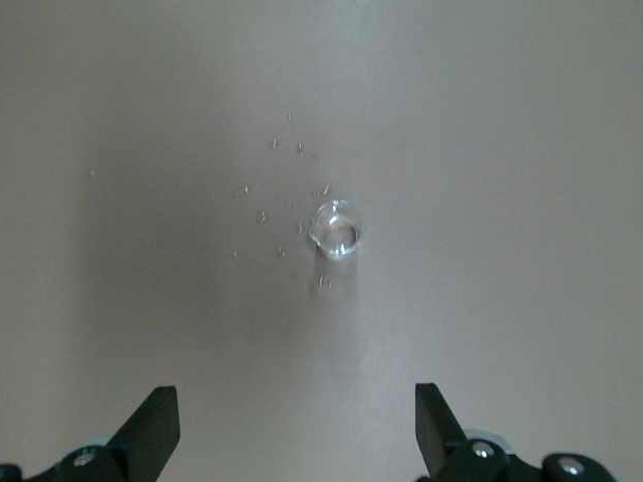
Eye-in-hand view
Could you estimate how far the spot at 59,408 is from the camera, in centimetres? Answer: 41.2 centimetres
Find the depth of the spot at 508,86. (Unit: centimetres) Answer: 45.7 centimetres
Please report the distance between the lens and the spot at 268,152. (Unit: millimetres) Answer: 453 millimetres
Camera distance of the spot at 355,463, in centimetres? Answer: 39.5 centimetres
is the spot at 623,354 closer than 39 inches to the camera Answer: Yep
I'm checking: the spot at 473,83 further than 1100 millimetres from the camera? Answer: Nope
